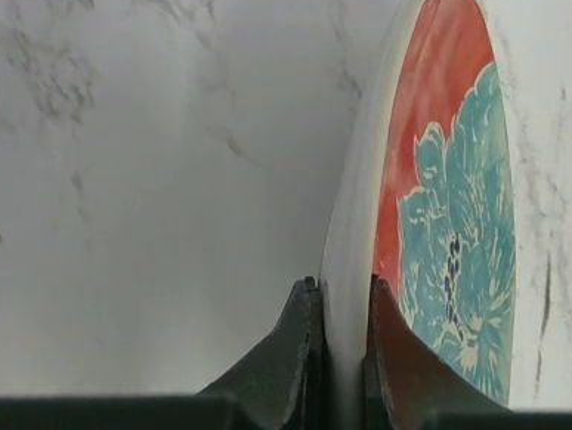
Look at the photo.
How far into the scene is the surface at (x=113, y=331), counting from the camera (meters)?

About 0.168 m

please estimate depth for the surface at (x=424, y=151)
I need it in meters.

About 0.211 m

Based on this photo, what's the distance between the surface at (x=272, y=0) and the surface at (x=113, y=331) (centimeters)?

About 11.4 cm

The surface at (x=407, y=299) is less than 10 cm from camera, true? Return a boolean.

False

